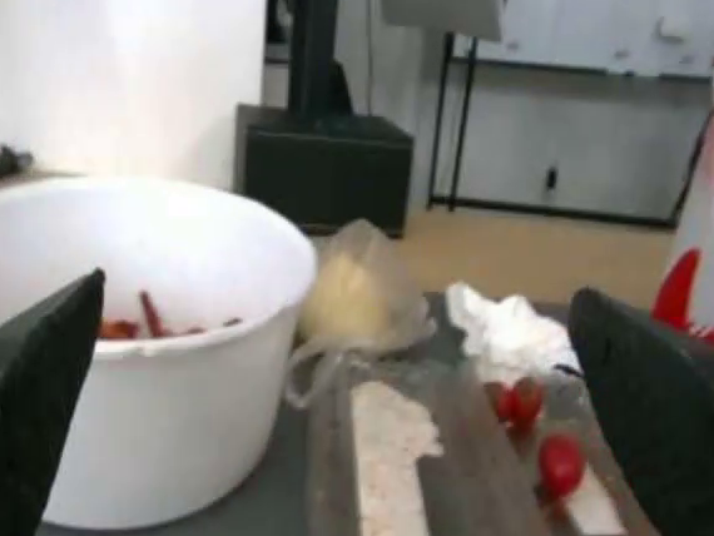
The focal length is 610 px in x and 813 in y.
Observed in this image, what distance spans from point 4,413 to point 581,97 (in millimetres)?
3449

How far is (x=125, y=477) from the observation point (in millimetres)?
286

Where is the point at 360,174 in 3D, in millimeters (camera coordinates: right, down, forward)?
(2, -82, 721)

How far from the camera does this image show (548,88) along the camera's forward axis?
3220 mm

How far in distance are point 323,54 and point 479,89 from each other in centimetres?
235.9

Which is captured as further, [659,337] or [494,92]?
[494,92]

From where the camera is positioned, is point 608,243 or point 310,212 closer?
point 310,212

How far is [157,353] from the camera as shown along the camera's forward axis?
0.850 feet

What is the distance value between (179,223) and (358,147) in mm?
301

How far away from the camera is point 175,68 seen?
80.1 cm

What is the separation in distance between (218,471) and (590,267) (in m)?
0.591

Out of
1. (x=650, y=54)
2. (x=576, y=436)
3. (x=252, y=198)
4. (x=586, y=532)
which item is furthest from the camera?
(x=650, y=54)

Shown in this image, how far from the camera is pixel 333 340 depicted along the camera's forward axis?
464 mm

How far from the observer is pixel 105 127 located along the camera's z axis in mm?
805

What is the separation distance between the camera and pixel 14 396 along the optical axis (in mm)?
85

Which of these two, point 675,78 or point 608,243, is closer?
point 608,243

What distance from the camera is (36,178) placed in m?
0.785

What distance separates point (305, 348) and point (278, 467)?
0.099 metres

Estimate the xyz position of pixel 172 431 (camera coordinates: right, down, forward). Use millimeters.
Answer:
(-90, 60, 285)

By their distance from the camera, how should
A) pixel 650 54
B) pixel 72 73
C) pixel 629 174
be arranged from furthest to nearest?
pixel 629 174 > pixel 650 54 > pixel 72 73

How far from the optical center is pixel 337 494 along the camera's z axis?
353mm

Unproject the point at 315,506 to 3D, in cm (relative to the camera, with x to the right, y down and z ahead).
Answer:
(-2.4, 10.0, 33.5)

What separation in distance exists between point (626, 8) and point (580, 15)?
8.42 inches
